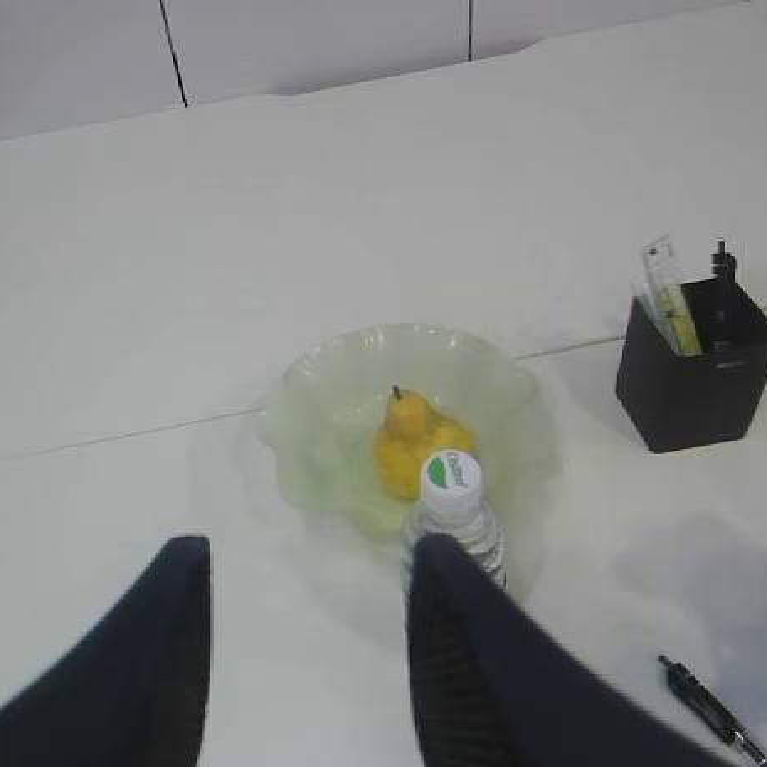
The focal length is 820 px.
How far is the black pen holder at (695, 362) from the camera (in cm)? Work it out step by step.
Actual span ≈ 12.7 cm
Edge pixels: (681, 448), (715, 280)
Apparent span = √((715 - 681)² + (448 - 280)²) = 171 px
Distance = focal length · actual span / apparent span = 820 · 12.7 / 171 = 60.9 cm
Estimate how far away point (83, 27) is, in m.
1.05
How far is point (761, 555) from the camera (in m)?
0.56
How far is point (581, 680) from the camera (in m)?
0.08
